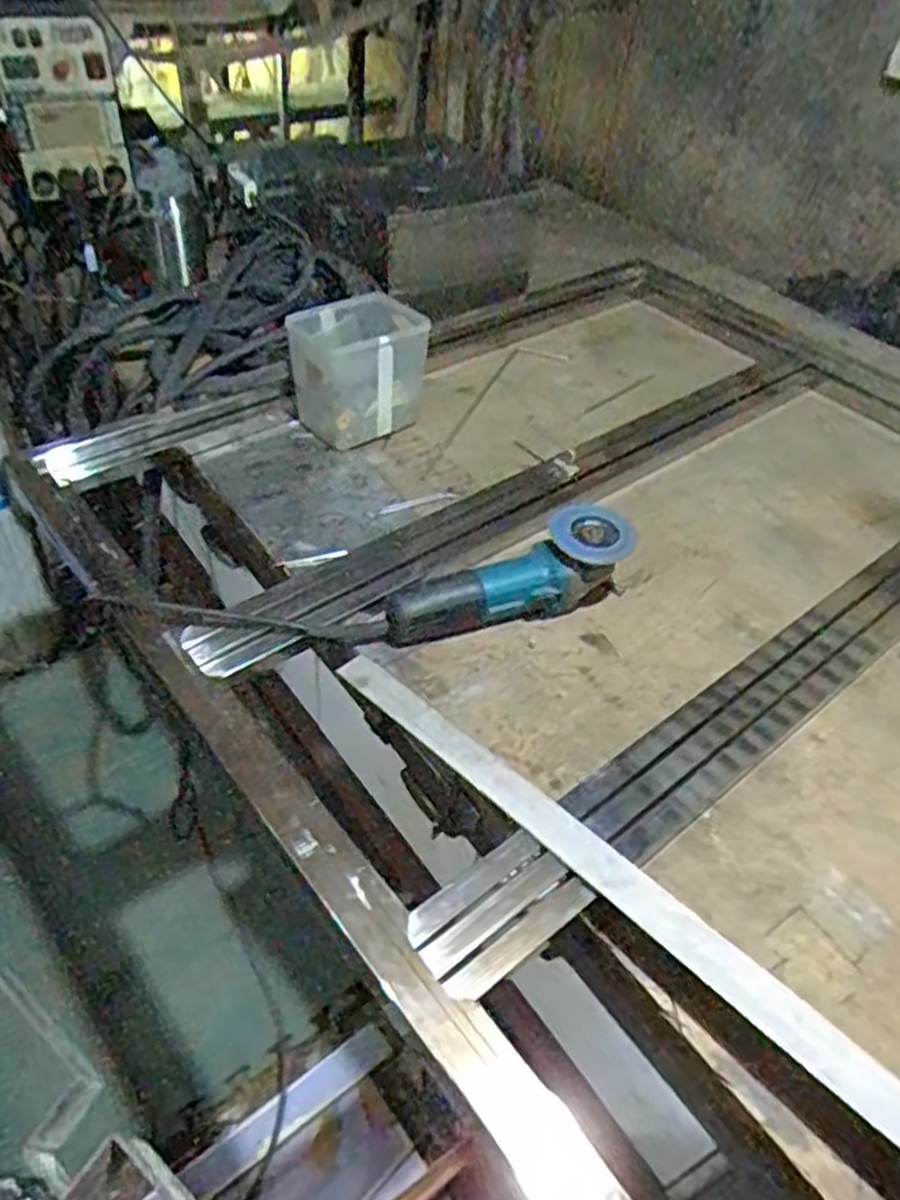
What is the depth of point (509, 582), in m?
0.872
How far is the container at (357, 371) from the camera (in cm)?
114.5
